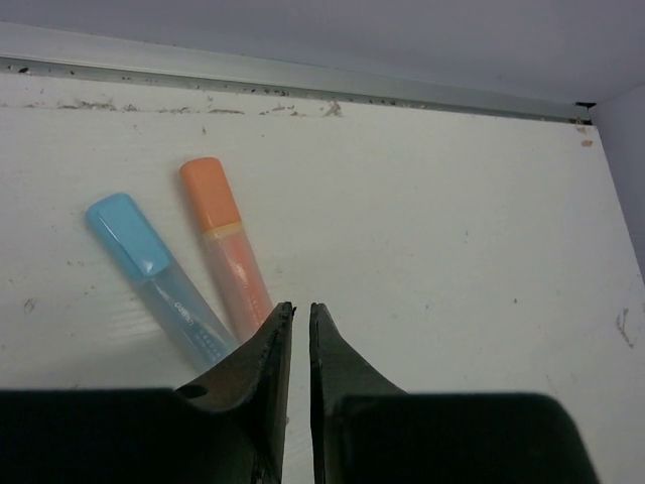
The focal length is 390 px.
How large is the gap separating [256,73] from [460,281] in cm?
22.7

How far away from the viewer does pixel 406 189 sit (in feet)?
1.049

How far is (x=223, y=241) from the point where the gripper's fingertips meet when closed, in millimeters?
87

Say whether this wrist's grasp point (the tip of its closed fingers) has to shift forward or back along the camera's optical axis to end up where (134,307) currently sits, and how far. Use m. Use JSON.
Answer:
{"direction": "forward", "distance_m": 0.050}

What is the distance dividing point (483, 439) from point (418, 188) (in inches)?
12.16

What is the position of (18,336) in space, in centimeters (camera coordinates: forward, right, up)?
(17.2, -13.8, -4.0)

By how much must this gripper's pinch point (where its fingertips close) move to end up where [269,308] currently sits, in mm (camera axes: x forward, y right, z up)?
(76, -26, -11)

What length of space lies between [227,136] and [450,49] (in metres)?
0.208

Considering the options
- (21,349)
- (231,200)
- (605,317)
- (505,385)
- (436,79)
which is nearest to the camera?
(21,349)

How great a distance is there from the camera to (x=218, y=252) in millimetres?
215

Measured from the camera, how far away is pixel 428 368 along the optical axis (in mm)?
293

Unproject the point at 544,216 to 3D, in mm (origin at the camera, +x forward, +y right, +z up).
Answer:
(423, 234, 31)

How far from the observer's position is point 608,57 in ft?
1.384

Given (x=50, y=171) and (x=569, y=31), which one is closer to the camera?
(x=50, y=171)

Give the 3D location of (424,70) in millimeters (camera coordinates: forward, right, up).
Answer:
(350, 86, 157)

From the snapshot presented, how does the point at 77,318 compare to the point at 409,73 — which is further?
the point at 409,73

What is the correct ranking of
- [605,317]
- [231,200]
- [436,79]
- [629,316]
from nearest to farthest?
[231,200] → [436,79] → [605,317] → [629,316]

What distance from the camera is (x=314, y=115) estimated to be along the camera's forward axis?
286 millimetres

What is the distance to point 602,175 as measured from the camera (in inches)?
20.39

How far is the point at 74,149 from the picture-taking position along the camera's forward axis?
0.653ft

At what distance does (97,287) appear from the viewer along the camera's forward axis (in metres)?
0.192

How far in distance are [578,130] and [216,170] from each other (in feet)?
1.639

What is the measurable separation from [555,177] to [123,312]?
1.513ft

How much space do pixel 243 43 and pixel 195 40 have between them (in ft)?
0.101

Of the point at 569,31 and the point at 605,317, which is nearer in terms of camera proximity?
the point at 569,31

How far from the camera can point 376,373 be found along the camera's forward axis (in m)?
0.085

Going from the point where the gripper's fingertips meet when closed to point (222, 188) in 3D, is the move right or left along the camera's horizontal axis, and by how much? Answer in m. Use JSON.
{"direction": "left", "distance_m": 0.051}
